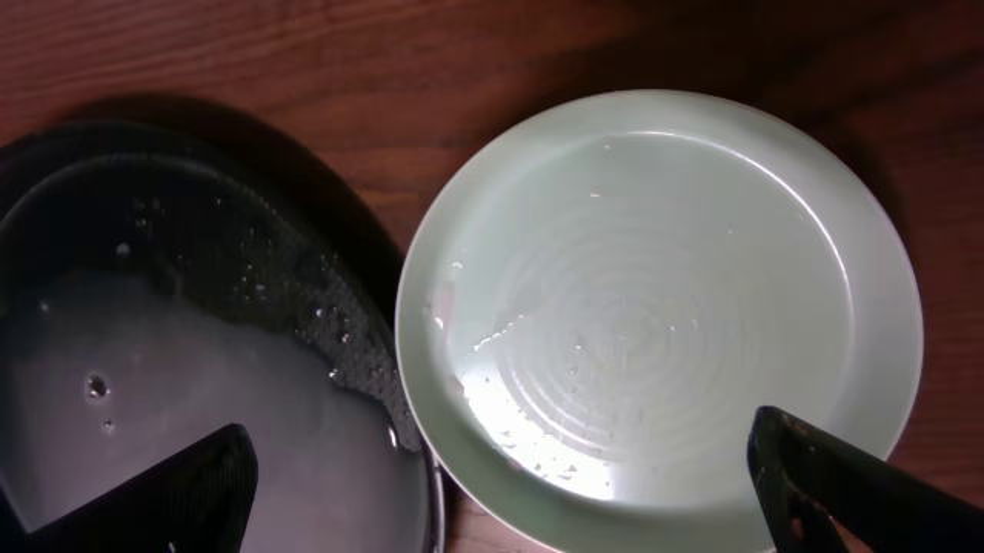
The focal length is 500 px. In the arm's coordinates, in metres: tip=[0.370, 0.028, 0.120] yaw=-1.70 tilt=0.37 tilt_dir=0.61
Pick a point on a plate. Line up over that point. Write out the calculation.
Plate: at (657, 283)
Where the gripper would land: (563, 312)
Error right in the picture ~ 0.038 m
Error up in the picture ~ 0.014 m
Picture right, in the arm's axes = (cos(yaw), sin(yaw)) = (cos(-1.70), sin(-1.70)) = (-0.129, -0.992)
Picture up, in the arm's axes = (-sin(yaw), cos(yaw)) = (0.992, -0.129)
Move = error right * picture right + error up * picture up = 0.038 * (-0.129, -0.992) + 0.014 * (0.992, -0.129) = (0.009, -0.040) m
New position = tip + move = (0.370, 0.028) + (0.009, -0.040) = (0.379, -0.012) m
Length of the move = sqrt(0.009**2 + (-0.040)**2) = 0.041 m
Lined up to begin with (within 0.02 m)? 0.041 >= 0.02, so no
